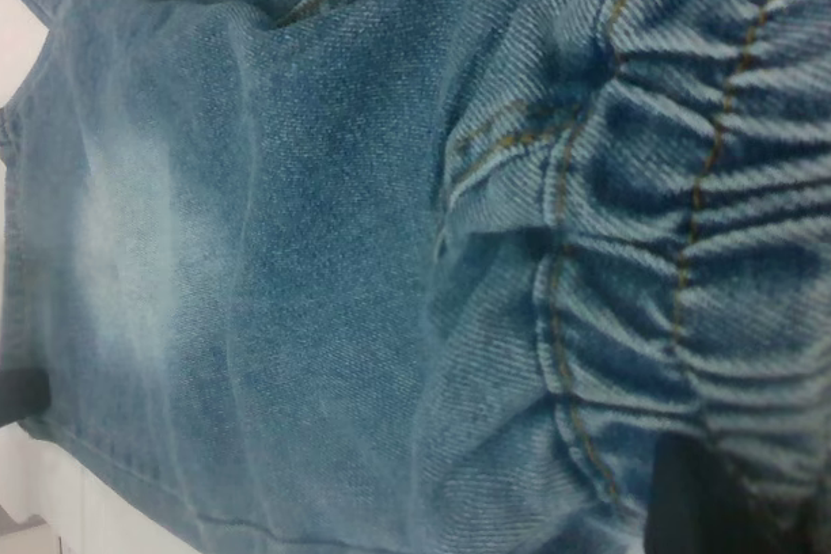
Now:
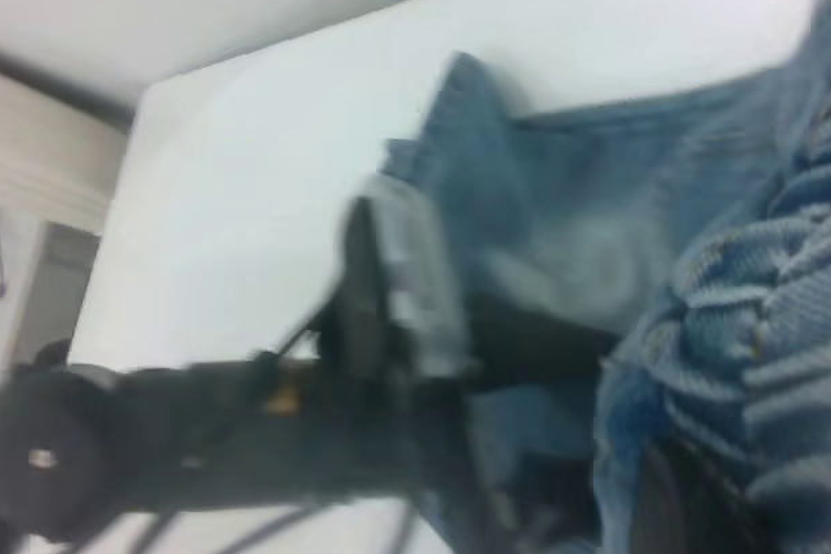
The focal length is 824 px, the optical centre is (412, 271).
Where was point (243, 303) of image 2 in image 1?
out of view
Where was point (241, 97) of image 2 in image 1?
out of view
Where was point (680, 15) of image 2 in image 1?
out of view
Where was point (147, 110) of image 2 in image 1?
out of view
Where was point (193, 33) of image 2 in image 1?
out of view
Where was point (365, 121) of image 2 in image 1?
out of view
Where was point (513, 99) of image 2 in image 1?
out of view
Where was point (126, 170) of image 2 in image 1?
out of view
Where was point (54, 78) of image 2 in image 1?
out of view
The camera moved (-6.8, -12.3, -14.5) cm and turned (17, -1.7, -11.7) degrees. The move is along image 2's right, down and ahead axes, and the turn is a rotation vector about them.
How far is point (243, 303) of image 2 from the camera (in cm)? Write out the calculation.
Same point in image 1: out of view, so can't triangulate
Depth ≈ 69.9 cm
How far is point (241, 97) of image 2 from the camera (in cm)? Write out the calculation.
Same point in image 1: out of view, so can't triangulate
Depth ≈ 82.4 cm
